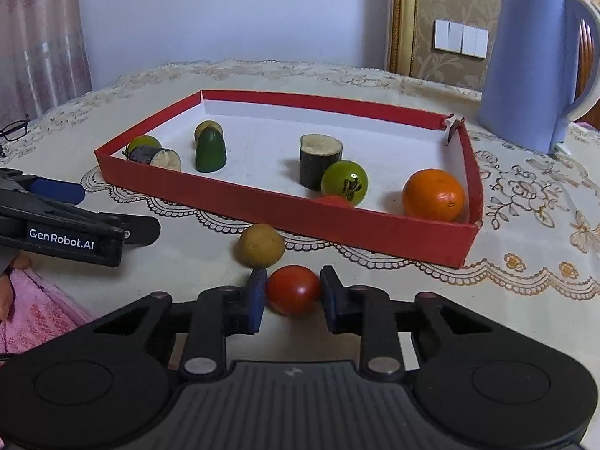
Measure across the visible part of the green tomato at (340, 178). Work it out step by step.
True span ≈ 3.2 cm
Edge pixels: (324, 172), (367, 189)
Span in pixels = √((367 - 324)² + (189 - 172)²) = 46 px
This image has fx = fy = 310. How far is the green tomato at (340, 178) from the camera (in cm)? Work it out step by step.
Depth = focal length · true span / span in pixels = 310 · 3.2 / 46 = 21.6 cm
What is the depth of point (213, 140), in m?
0.256
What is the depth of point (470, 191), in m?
0.203
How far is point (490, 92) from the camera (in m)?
0.355
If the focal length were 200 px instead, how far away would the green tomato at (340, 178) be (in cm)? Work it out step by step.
Depth = focal length · true span / span in pixels = 200 · 3.2 / 46 = 13.9 cm
